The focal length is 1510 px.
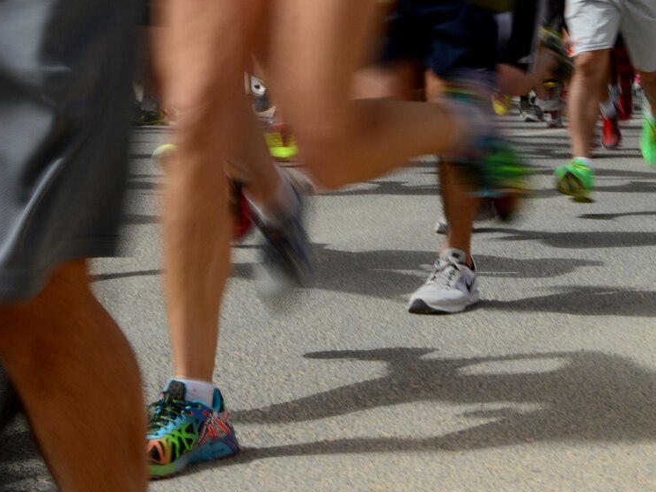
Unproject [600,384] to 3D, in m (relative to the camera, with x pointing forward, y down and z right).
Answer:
(3.68, 0.34, 0.66)

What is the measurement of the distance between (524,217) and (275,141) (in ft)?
4.16

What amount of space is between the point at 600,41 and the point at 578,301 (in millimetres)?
2919

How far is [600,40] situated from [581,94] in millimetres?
304

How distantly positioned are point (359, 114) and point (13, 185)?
1.54 meters

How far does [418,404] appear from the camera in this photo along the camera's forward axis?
3.50 m

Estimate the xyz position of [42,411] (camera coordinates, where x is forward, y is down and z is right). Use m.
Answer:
(1.77, 0.19, -0.33)

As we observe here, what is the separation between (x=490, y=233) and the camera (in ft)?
21.7

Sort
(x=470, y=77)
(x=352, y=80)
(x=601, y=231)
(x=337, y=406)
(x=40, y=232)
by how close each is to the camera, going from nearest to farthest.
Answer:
(x=40, y=232)
(x=352, y=80)
(x=337, y=406)
(x=470, y=77)
(x=601, y=231)

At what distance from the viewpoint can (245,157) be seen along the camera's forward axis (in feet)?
11.4

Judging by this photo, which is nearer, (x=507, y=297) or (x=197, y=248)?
(x=197, y=248)

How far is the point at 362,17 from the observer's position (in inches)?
113

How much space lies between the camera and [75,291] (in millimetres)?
1755

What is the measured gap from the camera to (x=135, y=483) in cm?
187

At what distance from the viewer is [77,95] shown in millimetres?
1556

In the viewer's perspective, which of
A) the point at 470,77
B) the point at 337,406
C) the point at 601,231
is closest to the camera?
the point at 337,406

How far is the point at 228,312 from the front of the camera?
4.66 meters

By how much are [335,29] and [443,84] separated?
1332 mm

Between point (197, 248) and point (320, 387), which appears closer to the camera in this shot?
point (197, 248)

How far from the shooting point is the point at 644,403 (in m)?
3.47

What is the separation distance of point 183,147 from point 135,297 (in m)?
2.17

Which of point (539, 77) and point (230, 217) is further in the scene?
point (539, 77)

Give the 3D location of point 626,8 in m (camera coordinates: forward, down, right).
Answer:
(7.59, -1.20, 1.51)
